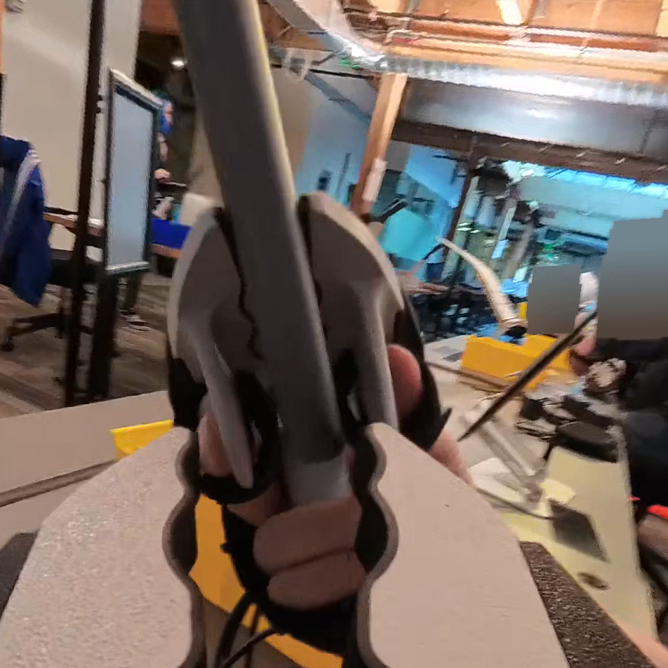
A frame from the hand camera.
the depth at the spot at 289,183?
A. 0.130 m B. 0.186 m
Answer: A
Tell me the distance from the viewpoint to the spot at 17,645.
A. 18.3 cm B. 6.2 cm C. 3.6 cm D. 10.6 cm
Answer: B
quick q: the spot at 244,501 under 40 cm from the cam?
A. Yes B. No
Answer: A
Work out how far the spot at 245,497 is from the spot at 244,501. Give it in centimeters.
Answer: 0.2 cm
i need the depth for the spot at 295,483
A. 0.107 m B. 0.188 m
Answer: B
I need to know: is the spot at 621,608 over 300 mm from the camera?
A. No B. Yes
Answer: B
